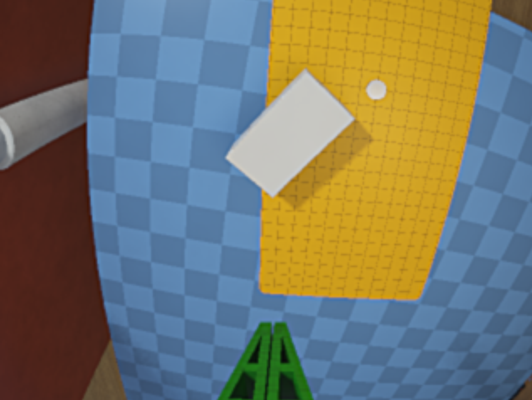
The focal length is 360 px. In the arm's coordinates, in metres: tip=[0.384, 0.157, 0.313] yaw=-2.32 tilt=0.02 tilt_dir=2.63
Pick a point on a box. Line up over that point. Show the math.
Box: at (289, 133)
Spot straight below the gripper: (289, 132)
Gap right in the image ≈ 0.000 m
Gap up in the image ≈ -0.001 m
Image right, in the arm's axes = (cos(yaw), sin(yaw)) = (cos(-2.32), sin(-2.32)) = (-0.681, -0.732)
Image up, in the arm's axes = (-sin(yaw), cos(yaw)) = (0.732, -0.681)
Move = gap right × image right + gap up × image up = 0.000 × (-0.681, -0.732) + (-0.001) × (0.732, -0.681) = (-0.001, 0.001) m
Goal = tip + move = (0.384, 0.157) + (-0.001, 0.001) = (0.383, 0.158) m
Length of the move = √((-0.001)² + 0.001²) = 0.001 m
Lined up before the move (within 0.02 m)? 0.001 < 0.02, so yes
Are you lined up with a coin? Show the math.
Coin: at (376, 89)
Spot straight below the gripper: (289, 132)
Gap right in the image ≈ 0.103 m
Gap up in the image ≈ 0.041 m
Image right, in the arm's axes = (cos(yaw), sin(yaw)) = (cos(-2.32), sin(-2.32)) = (-0.681, -0.732)
Image up, in the arm's axes = (-sin(yaw), cos(yaw)) = (0.732, -0.681)
Move = gap right × image right + gap up × image up = 0.103 × (-0.681, -0.732) + 0.041 × (0.732, -0.681) = (-0.040, -0.103) m
Goal = tip + move = (0.384, 0.157) + (-0.040, -0.103) = (0.344, 0.054) m
Length of the move = √((-0.040)² + (-0.103)²) = 0.110 m
Lined up (within 0.02 m)? 0.110 ≥ 0.02, so no
